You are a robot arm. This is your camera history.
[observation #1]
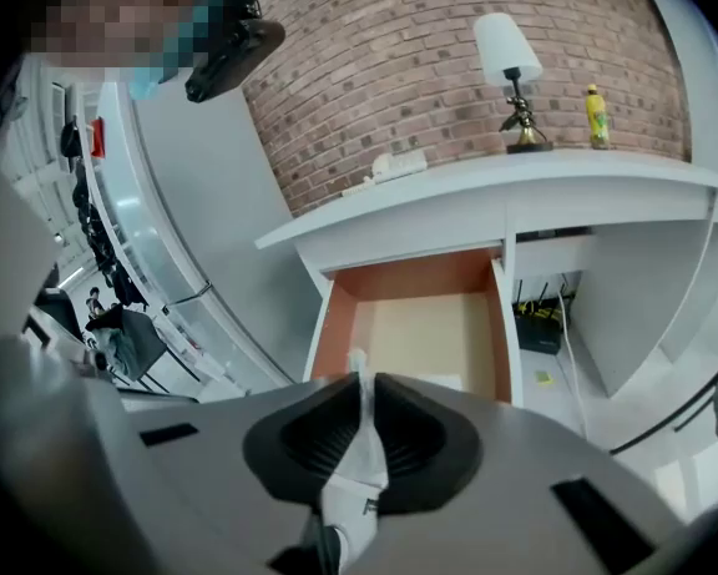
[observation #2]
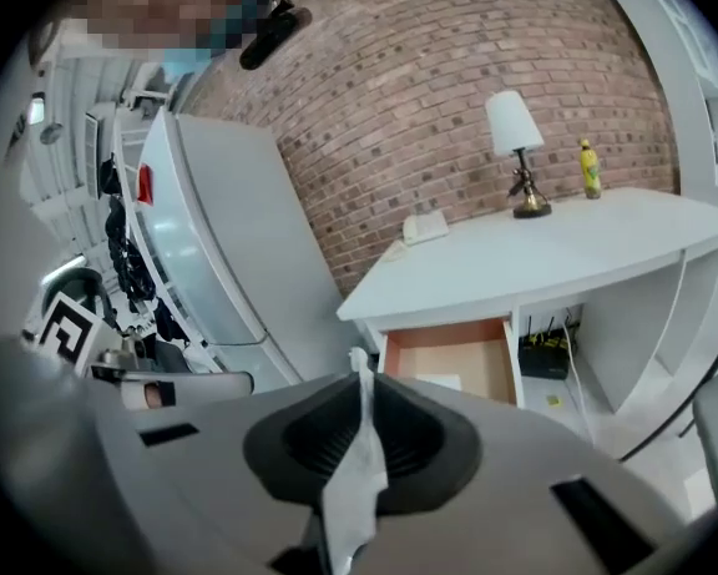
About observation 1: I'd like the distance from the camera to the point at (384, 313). Approximately 0.395 meters.
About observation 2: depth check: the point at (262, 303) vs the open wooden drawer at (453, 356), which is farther I think the point at (262, 303).
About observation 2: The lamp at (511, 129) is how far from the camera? It's roughly 0.324 meters from the lens.
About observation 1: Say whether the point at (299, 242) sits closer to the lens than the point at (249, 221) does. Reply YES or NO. YES
